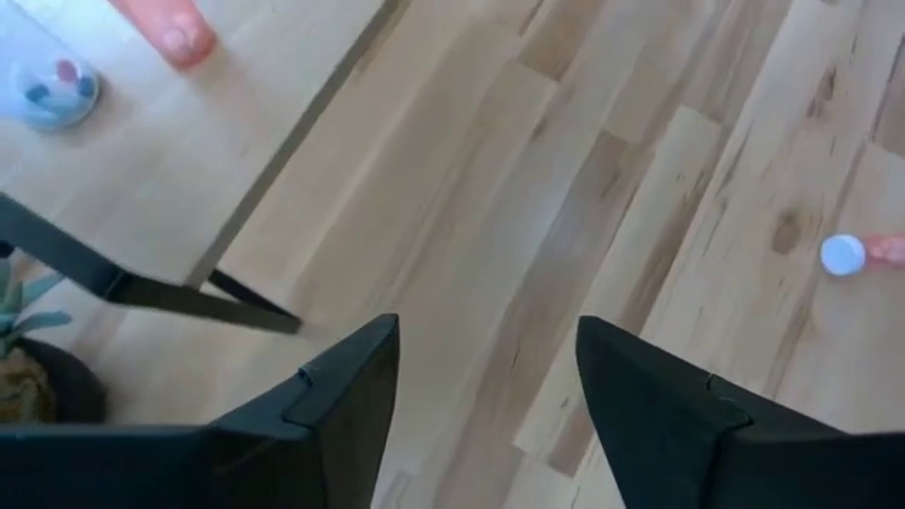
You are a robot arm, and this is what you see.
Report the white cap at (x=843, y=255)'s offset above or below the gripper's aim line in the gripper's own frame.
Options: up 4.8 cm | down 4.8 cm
down 4.8 cm
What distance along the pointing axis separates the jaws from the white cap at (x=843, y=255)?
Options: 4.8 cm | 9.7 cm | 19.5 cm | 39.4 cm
19.5 cm
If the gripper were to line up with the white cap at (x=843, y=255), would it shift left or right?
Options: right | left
right
